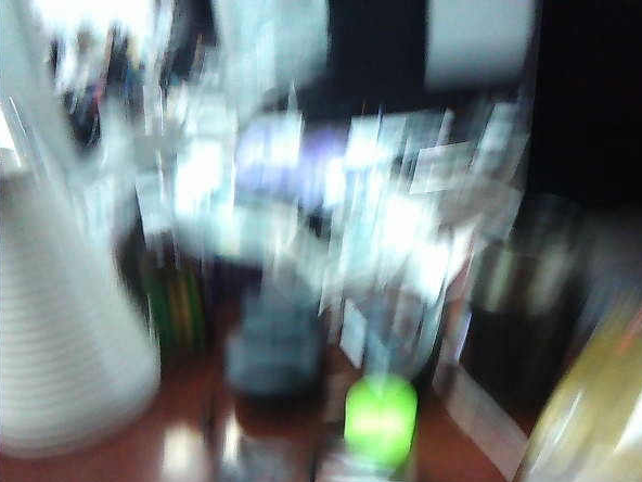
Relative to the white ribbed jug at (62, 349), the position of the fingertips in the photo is lower.
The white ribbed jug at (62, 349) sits 43.7 centimetres from the gripper's fingertips.
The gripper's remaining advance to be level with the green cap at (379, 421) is 17.3 centimetres.
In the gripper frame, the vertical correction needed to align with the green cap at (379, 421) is 19.6 centimetres down.
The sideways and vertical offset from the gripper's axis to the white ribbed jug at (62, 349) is 25.8 centimetres to the left and 22.3 centimetres down.
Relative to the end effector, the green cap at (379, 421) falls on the right.
